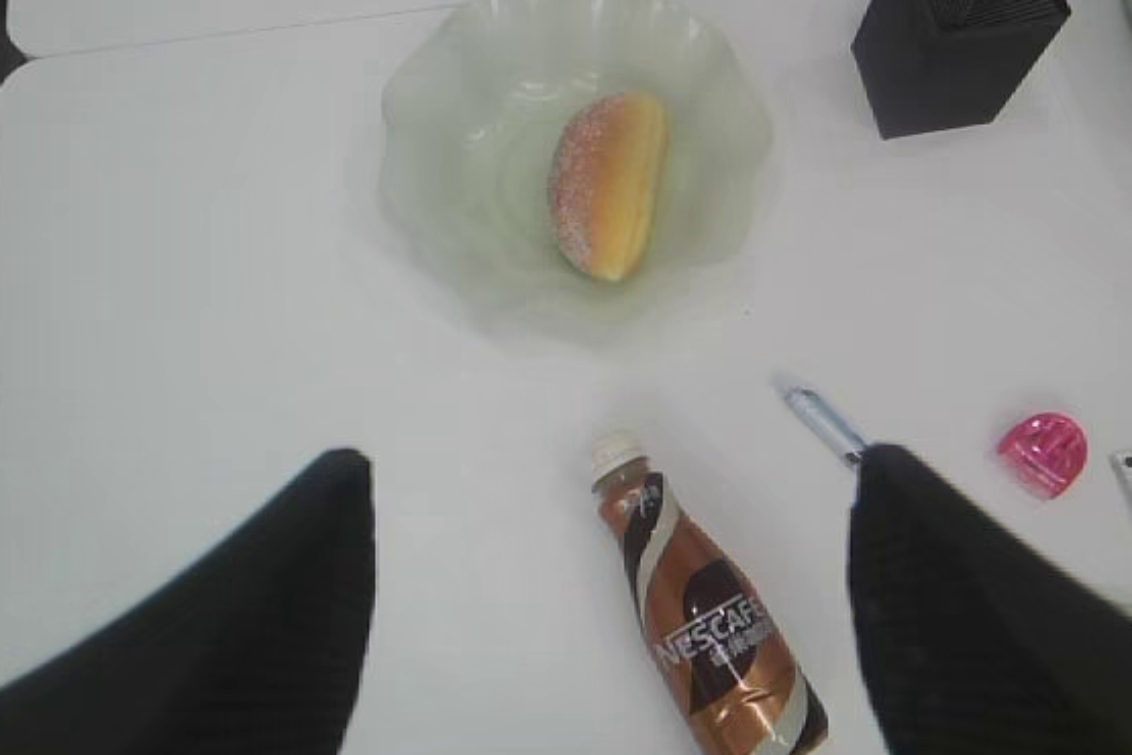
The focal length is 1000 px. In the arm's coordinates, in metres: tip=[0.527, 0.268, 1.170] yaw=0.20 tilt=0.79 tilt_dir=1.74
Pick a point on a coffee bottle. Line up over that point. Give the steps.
Coffee bottle: at (739, 686)
Where the gripper would land: (576, 662)
Offset right in the image ≈ 0.070 m
Offset up in the image ≈ -0.011 m
Image right, in the arm's axes = (cos(yaw), sin(yaw)) = (cos(0.20), sin(0.20)) = (0.980, 0.199)
Image up, in the arm's axes = (-sin(yaw), cos(yaw)) = (-0.199, 0.980)
Move = offset right * image right + offset up * image up = 0.070 * (0.980, 0.199) + (-0.011) * (-0.199, 0.980) = (0.071, 0.003) m
Target = tip + move = (0.527, 0.268) + (0.071, 0.003) = (0.598, 0.271) m
Length of the move = sqrt(0.071^2 + 0.003^2) = 0.071 m
Already lined up (within 0.02 m)? 0.071 >= 0.02, so no
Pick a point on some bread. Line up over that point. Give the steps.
Bread: at (606, 166)
Where the gripper would land: (576, 662)
Offset right in the image ≈ 0.012 m
Offset up in the image ≈ 0.245 m
Image right, in the arm's axes = (cos(yaw), sin(yaw)) = (cos(0.20), sin(0.20)) = (0.980, 0.199)
Image up, in the arm's axes = (-sin(yaw), cos(yaw)) = (-0.199, 0.980)
Move = offset right * image right + offset up * image up = 0.012 * (0.980, 0.199) + 0.245 * (-0.199, 0.980) = (-0.037, 0.242) m
Target = tip + move = (0.527, 0.268) + (-0.037, 0.242) = (0.490, 0.510) m
Length of the move = sqrt((-0.037)^2 + 0.242^2) = 0.245 m
Already lined up (within 0.02 m)? 0.245 >= 0.02, so no
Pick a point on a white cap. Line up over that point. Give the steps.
White cap: at (616, 449)
Where the gripper would land: (576, 662)
Offset right in the image ≈ 0.018 m
Offset up in the image ≈ 0.096 m
Image right, in the arm's axes = (cos(yaw), sin(yaw)) = (cos(0.20), sin(0.20)) = (0.980, 0.199)
Image up, in the arm's axes = (-sin(yaw), cos(yaw)) = (-0.199, 0.980)
Move = offset right * image right + offset up * image up = 0.018 * (0.980, 0.199) + 0.096 * (-0.199, 0.980) = (-0.001, 0.098) m
Target = tip + move = (0.527, 0.268) + (-0.001, 0.098) = (0.526, 0.366) m
Length of the move = sqrt((-0.001)^2 + 0.098^2) = 0.098 m
Already lined up (within 0.02 m)? 0.098 >= 0.02, so no
